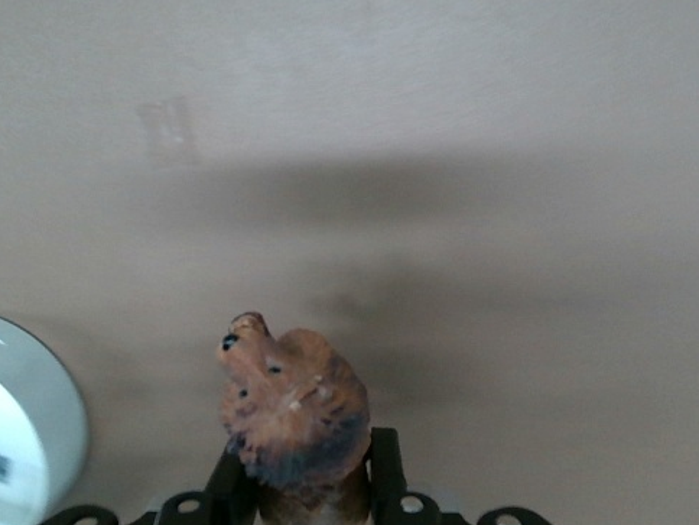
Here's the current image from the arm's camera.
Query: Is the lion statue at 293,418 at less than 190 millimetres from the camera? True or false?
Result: True
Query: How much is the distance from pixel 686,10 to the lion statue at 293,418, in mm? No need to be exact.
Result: 228 millimetres
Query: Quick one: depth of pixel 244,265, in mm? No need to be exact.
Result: 258 millimetres
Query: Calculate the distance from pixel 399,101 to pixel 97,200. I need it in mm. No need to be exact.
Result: 142 millimetres
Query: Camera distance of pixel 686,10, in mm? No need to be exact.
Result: 225 millimetres
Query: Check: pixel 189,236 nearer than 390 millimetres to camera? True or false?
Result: True
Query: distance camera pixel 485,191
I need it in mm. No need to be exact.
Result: 247 millimetres
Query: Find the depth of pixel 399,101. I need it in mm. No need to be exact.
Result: 238 millimetres
